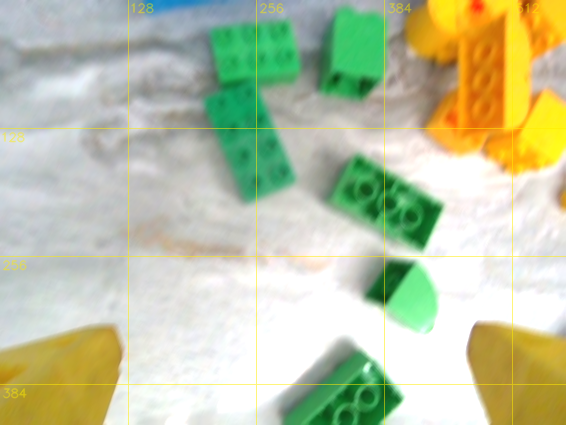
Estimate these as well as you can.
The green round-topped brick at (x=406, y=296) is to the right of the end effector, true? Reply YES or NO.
YES
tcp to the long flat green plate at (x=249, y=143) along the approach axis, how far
4.9 inches
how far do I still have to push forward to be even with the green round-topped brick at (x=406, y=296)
3.3 inches
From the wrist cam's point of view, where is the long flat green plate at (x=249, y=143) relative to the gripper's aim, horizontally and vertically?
0.9 inches left, 0.9 inches up
